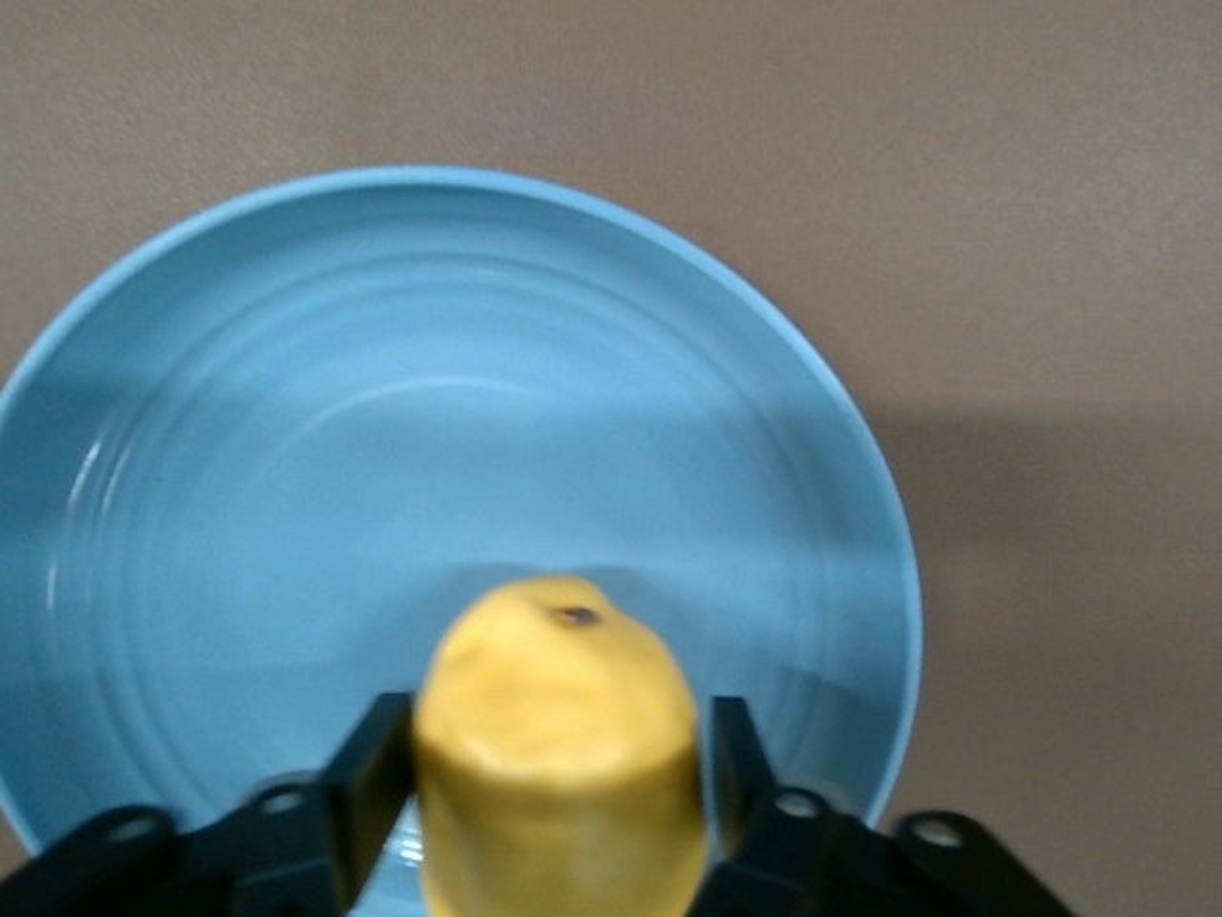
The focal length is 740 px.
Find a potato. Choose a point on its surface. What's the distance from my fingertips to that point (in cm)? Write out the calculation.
Where the fingertips would meet: pixel (567, 730), depth: about 16.4 cm
Potato: pixel (554, 736), depth: about 13.1 cm
Ahead = object depth - fingertip depth = 13.1 - 16.4 = -3.3 cm
Right of the fingertips: about 0.0 cm
Down from the fingertips: about -1.1 cm
Straight-line distance = sqrt(ahead^2 + right^2 + down^2) = sqrt((-3.3)^2 + 0.0^2 + (-1.1)^2) = 3.5 cm
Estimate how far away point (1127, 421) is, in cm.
16.5
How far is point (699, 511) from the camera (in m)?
0.17
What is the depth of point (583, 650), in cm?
13.9
